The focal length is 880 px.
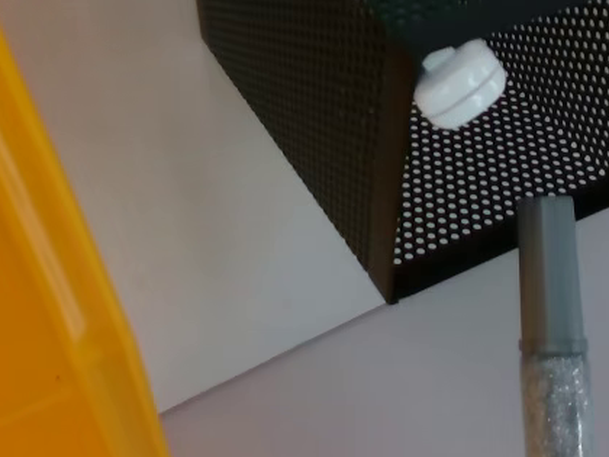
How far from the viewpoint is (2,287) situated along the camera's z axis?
0.281 meters

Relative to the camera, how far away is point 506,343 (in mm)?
396

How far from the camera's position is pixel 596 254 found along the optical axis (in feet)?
1.392

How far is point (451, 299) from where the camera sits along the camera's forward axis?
414mm

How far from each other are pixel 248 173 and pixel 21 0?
105 mm

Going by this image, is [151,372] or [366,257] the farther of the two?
[151,372]

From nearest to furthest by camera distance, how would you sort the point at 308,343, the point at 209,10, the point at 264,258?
the point at 209,10, the point at 264,258, the point at 308,343

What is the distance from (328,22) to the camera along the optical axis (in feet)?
0.546

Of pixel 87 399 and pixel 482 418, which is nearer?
pixel 87 399

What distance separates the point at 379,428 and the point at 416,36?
0.257 m

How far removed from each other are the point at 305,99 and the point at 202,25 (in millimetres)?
68

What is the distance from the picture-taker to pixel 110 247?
0.980 ft

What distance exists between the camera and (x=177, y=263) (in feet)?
1.054

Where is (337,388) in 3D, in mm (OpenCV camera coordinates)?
(14, 70, 388)

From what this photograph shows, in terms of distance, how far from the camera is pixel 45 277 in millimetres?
146

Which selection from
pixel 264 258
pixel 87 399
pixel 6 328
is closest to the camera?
pixel 87 399

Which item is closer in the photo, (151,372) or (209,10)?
(209,10)

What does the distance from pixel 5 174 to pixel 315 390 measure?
0.853 ft

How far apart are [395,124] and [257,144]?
0.477 ft

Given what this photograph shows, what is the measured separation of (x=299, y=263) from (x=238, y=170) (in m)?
0.069

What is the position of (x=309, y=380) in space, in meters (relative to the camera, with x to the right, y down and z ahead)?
(0.002, 0.067, 0.391)

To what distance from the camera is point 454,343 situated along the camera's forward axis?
39.8 cm

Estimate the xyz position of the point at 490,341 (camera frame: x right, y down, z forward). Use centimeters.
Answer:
(8.4, 5.1, 39.7)
